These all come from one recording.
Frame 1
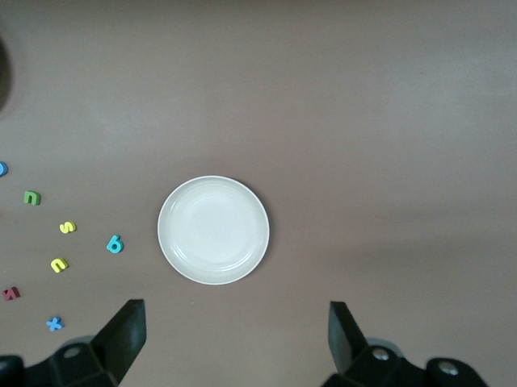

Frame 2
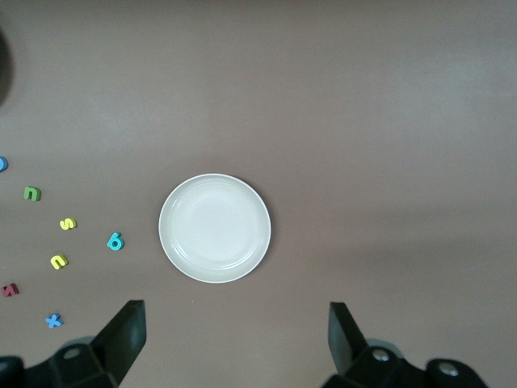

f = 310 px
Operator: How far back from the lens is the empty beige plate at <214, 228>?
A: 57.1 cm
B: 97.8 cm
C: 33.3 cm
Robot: A
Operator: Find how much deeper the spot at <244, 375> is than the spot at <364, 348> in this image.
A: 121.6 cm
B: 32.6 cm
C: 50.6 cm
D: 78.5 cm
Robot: C
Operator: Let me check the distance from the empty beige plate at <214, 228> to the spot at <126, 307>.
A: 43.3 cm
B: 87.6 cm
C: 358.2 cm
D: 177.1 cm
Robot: A
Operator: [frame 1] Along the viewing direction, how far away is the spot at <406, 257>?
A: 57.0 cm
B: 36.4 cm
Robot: A
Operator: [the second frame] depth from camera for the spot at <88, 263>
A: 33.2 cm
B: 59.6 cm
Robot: B
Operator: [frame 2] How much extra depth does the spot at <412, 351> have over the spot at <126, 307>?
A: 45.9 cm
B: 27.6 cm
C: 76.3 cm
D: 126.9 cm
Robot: A
